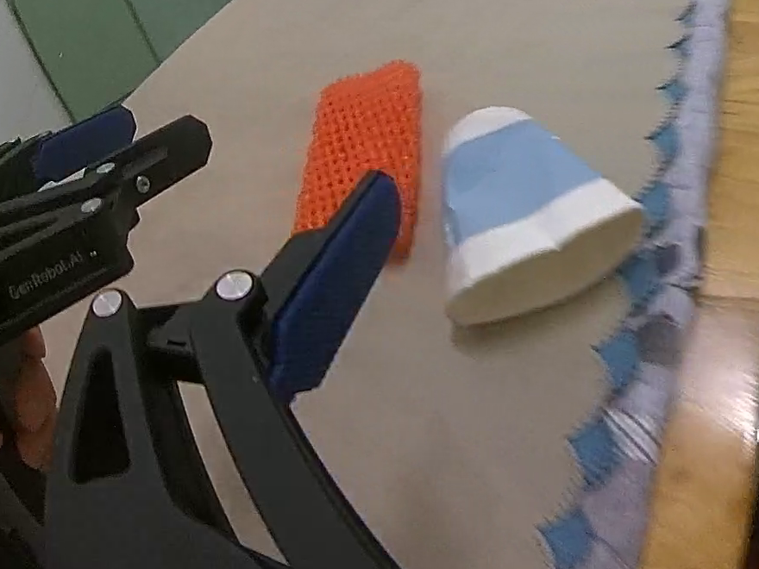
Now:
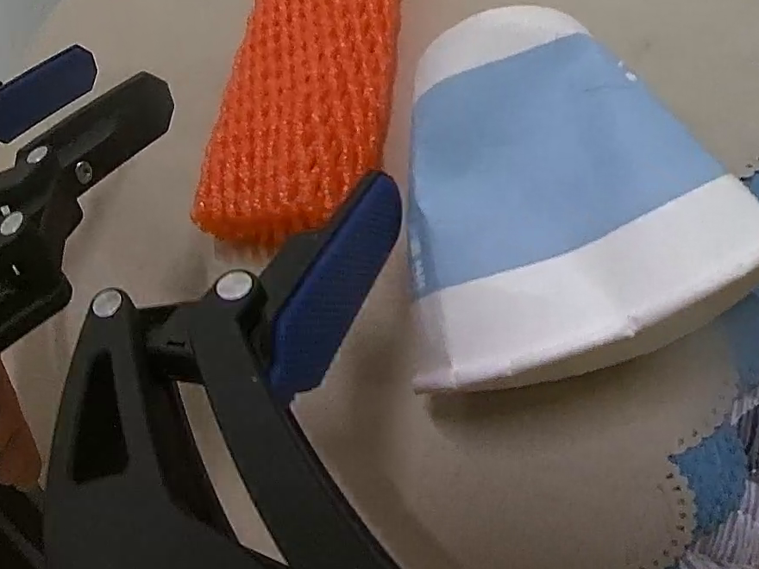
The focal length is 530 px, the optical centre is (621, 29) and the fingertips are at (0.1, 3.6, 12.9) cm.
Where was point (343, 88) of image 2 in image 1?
[392, 165]
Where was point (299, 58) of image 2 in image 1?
[359, 150]
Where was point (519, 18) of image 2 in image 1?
[495, 113]
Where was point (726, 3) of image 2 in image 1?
[624, 102]
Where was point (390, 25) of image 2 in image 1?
[416, 130]
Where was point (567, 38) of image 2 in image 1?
[521, 121]
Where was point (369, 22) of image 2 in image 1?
[403, 128]
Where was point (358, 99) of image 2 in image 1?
[402, 172]
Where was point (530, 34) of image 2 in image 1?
[502, 120]
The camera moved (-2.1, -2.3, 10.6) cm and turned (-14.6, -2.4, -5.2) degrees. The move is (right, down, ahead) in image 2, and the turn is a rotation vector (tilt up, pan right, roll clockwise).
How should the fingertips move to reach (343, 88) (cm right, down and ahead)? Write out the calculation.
Match in image 1: (392, 165)
Lens distortion: too large to triangulate
Depth ≈ 14.1 cm
Right of the camera ≈ -8.2 cm
Down from the camera ≈ 1.7 cm
Offset = (right, down, depth) − fingertips = (-8.2, 1.7, 14.1) − (0.1, 3.6, 12.9) = (-8.3, -1.9, 1.2) cm
Is that point where the fingertips would close? no
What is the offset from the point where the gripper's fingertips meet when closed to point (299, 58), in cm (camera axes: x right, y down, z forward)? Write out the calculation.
Match in image 1: (359, 150)
Lens distortion: large, but it has little effect on this depth
Corrected for the turn = (359, 150) rotated by (14.6, 2.4, 5.2) degrees = (387, -10)
Parallax in x = 387 − 299 = 88 px
Pixels from centre = 387 − 621 = -234 px
Depth = (focal length × move right − pixels from centre × move ahead) ÷ parallax = (530 × (-2.1) − (-234) × 10.6) ÷ 88 = (-1113 − (-2480.4)) ÷ 88 = 1367.4 ÷ 88 = 15.5 cm
Right of the camera ≈ -10.8 cm
Down from the camera ≈ 1.0 cm
Offset = (right, down, depth) − fingertips = (-10.8, 1.0, 15.5) − (0.1, 3.6, 12.9) = (-10.9, -2.6, 2.6) cm
Is that point where the fingertips would close? no
